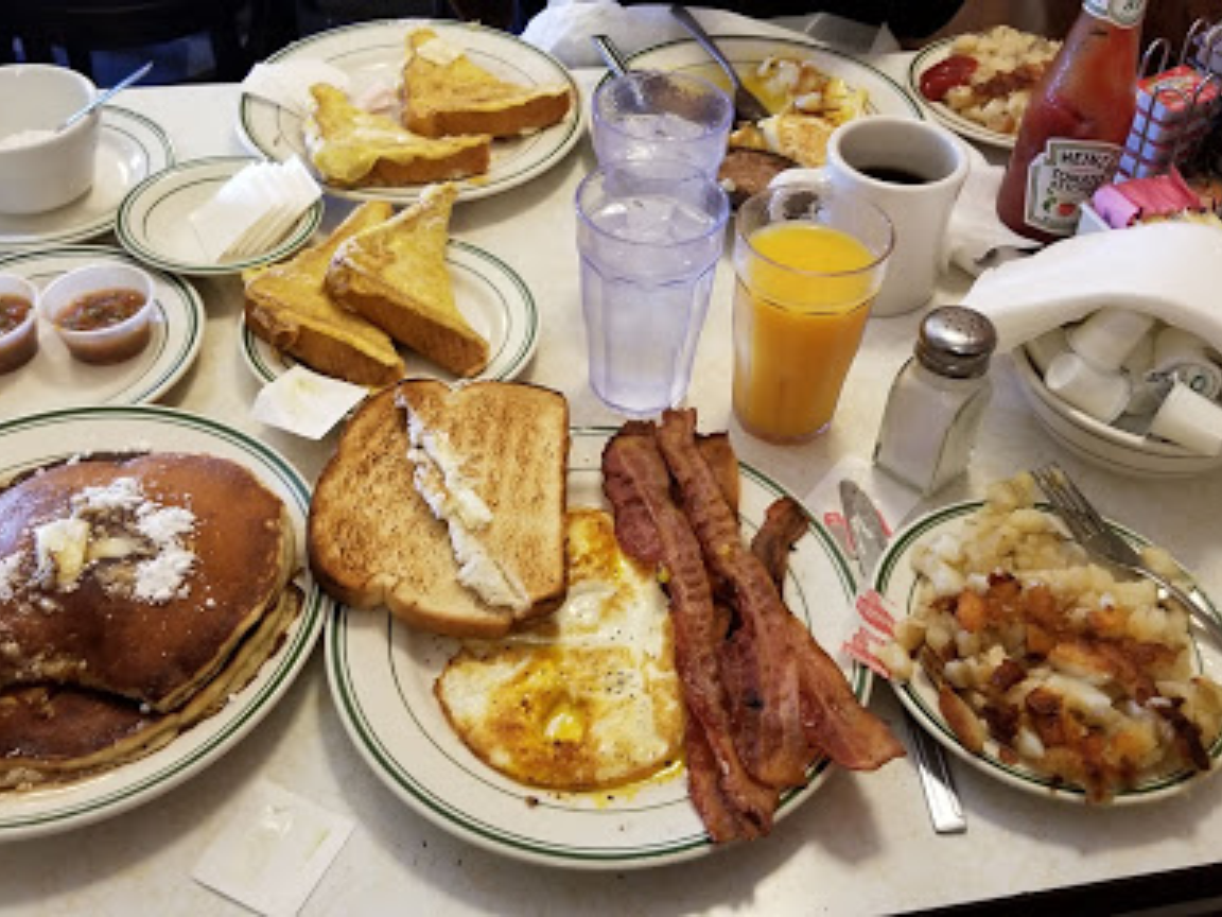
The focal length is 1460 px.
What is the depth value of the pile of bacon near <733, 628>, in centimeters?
Maybe 66.6 centimeters.
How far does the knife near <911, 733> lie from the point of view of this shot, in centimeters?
64.3 centimeters.
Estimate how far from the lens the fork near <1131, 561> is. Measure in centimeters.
I'd estimate 68.7 centimeters.
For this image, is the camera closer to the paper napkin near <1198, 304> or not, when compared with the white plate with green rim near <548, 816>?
No
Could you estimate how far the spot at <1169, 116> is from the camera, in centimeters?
About 79.6 centimeters from the camera.
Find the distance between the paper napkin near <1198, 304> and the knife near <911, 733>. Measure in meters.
~0.256 meters
